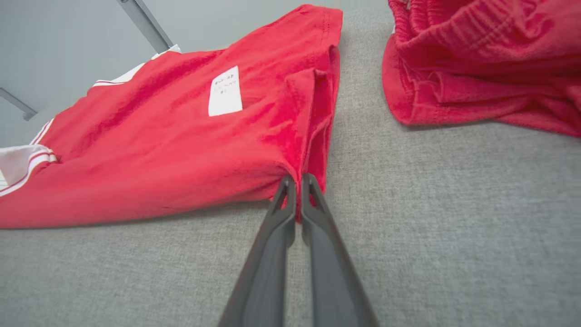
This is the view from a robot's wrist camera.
(1) How far is the spot at 320,64 away from the spot at 152,232, in inches? Answer in JSON.
Solution: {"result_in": 6.4}
(2) How far is the spot at 363,64 away from the spot at 203,166, in inches? Answer in JSON.
Solution: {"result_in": 5.5}
(3) How far is the spot at 130,271 away from the spot at 467,111, in inches? Answer in JSON.
Solution: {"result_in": 8.3}
(4) Camera-to-spot at 187,312 range, in inches? Answer in JSON.
Solution: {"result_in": 4.3}
(5) How far off is the spot at 320,64 from whoever took this picture, in inches? Answer in JSON.
Solution: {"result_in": 6.4}
(6) Can you tell how far the spot at 363,64 is from the camera, in inches? Answer in JSON.
Solution: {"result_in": 6.8}
